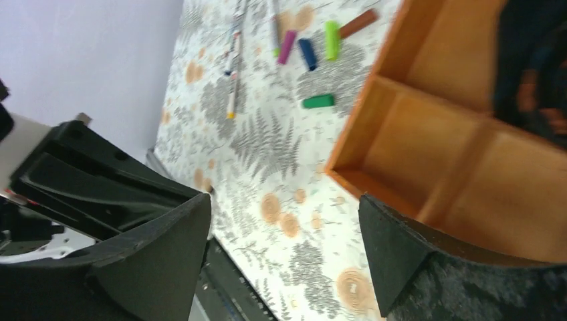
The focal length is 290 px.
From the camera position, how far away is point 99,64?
0.625 metres

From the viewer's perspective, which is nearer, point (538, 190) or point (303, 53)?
point (538, 190)

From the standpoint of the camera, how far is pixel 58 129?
0.211 meters

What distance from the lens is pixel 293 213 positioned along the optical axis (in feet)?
1.137

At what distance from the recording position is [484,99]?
20.4 centimetres

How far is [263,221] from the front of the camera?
0.390 m

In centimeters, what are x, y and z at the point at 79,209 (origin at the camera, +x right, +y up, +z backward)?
(-15.3, -3.4, -21.2)

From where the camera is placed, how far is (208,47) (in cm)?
53.2

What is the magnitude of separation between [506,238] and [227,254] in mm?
365

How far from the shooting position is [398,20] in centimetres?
20.8

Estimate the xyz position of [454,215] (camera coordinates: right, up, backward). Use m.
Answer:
(0.125, -0.038, -0.215)

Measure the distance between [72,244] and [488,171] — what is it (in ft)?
1.684

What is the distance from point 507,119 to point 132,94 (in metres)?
0.735

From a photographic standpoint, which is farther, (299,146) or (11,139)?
(299,146)

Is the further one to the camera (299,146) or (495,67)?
(299,146)

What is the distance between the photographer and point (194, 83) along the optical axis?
56.8cm

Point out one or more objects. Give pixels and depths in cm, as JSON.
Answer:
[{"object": "blue cap", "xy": [307, 54], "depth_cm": 33.1}, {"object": "magenta cap", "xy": [287, 47], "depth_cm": 36.0}]

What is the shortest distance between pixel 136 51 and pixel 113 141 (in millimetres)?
223
